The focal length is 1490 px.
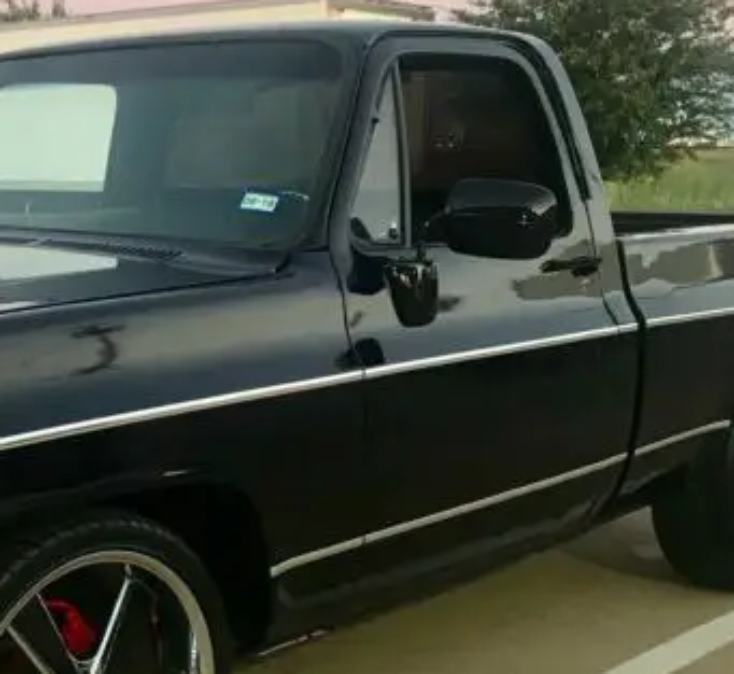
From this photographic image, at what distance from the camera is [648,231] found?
16.9ft

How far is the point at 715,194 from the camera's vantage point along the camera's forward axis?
1004 inches

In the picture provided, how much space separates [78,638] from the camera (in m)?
3.20

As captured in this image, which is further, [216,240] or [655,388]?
[655,388]

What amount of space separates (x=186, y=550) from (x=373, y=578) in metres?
0.75

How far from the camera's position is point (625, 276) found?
15.3ft

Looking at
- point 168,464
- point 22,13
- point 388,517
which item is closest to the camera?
point 168,464

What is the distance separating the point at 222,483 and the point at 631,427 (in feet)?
5.94

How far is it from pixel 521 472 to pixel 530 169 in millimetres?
985

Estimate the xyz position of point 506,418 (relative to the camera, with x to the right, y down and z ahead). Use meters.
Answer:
(0.38, 0.22, 4.10)

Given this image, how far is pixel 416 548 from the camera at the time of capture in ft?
12.8

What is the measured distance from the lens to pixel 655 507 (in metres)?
5.43

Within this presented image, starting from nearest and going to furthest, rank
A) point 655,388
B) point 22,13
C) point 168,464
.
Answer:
point 168,464 < point 655,388 < point 22,13

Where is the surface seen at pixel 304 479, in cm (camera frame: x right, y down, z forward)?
(-15, 33, 348)

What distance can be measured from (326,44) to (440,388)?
3.19ft

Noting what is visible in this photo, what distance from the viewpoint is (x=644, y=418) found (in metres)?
4.75

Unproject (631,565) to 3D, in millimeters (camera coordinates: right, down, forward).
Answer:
(1041, 900, 5916)

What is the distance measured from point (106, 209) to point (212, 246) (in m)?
0.45

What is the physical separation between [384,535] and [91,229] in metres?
1.14

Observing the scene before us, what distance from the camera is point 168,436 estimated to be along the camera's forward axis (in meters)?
3.13

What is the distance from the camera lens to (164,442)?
3119 mm

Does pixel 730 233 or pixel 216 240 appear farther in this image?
pixel 730 233

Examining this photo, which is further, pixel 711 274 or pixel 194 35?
pixel 711 274
